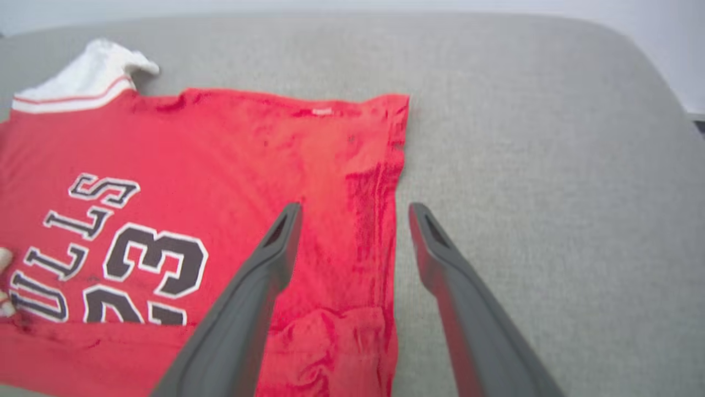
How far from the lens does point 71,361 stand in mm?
171

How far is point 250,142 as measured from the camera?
0.753 feet

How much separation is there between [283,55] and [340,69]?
0.241ft

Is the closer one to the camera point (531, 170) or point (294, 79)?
point (531, 170)

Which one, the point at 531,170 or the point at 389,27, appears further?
the point at 389,27

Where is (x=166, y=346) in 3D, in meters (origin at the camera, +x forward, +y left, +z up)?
(0.172, 0.121, -0.098)

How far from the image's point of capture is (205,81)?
11.28 inches

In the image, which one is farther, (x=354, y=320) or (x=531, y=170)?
(x=531, y=170)

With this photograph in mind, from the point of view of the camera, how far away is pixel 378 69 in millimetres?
278

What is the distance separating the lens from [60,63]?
1.119 feet

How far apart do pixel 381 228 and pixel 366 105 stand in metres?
0.11

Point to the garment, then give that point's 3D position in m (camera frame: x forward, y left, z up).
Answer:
(221, 155), at (0.228, 0.110, 0.035)

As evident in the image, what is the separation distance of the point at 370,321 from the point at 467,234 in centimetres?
9.1

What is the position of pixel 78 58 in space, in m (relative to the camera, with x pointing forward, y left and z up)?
(0.328, 0.352, 0.178)

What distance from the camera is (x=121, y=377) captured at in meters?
0.17

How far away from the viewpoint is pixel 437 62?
0.28m

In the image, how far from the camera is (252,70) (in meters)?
0.29

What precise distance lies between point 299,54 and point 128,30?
285 mm
